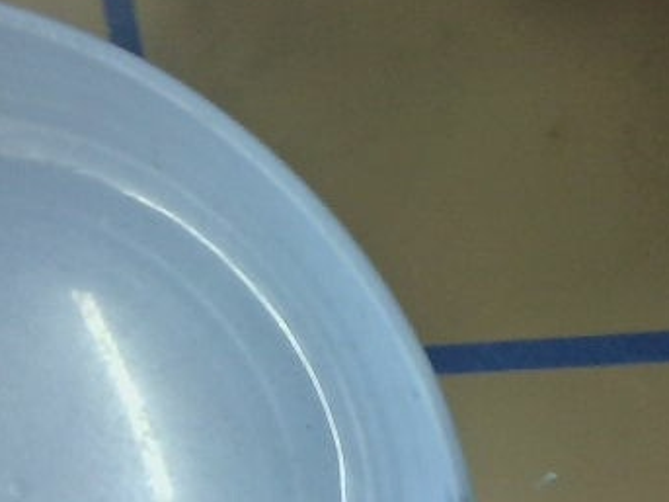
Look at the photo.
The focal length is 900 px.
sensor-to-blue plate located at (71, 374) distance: 18.6 cm.
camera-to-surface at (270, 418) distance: 18.0 cm.
